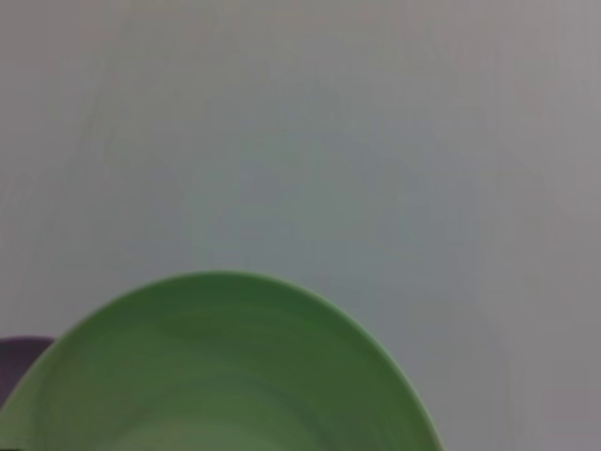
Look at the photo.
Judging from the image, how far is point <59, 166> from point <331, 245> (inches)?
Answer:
About 12.9 inches.
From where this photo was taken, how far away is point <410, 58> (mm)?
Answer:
Somewhere near 642 millimetres.
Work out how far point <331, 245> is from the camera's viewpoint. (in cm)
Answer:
59.5 centimetres, roughly.
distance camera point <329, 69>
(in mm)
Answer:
Depth: 651 millimetres.
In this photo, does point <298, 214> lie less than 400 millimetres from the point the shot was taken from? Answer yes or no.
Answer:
No
